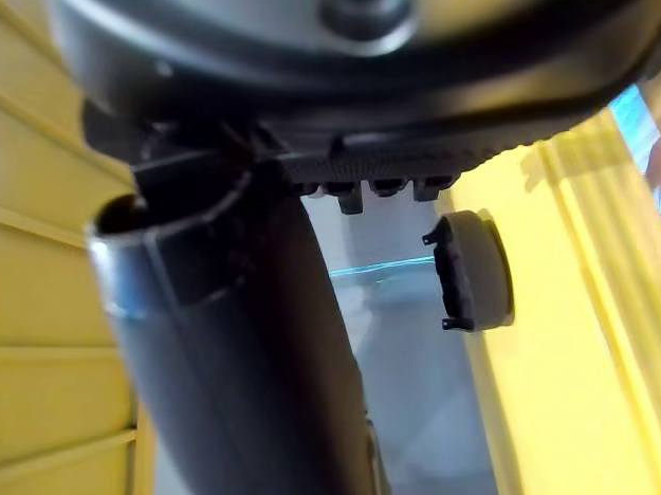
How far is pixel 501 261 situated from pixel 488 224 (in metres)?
0.038

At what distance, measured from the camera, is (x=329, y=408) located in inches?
2.36

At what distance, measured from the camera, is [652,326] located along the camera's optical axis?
0.149 metres

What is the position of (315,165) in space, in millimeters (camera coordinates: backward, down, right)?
(-67, -17, -3)

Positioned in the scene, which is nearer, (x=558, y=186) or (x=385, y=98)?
(x=385, y=98)

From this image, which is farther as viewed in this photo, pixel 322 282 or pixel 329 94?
pixel 322 282

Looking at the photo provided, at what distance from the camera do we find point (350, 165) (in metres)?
0.067

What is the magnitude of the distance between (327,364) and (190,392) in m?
0.024

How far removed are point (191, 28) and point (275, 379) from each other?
0.173ft

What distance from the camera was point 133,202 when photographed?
0.056m

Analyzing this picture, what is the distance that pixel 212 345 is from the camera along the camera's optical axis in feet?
0.146

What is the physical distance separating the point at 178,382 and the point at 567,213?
0.204 meters

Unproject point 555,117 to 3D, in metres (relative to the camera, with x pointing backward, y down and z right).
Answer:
(-0.055, -0.023, 0.039)

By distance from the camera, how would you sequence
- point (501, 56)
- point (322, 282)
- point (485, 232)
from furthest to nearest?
point (485, 232), point (322, 282), point (501, 56)

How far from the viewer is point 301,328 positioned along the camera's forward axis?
2.14 inches

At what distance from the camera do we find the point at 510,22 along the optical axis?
1.62 inches

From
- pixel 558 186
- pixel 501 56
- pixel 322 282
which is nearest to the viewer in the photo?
pixel 501 56

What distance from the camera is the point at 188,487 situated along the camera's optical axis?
0.054 metres

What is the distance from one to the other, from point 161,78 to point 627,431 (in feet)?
0.766

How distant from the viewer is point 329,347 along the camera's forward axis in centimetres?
6.3

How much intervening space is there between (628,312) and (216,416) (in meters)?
0.195

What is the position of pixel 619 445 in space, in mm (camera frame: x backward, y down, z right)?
(-159, 104, 152)

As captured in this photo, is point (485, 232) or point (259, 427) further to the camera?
point (485, 232)
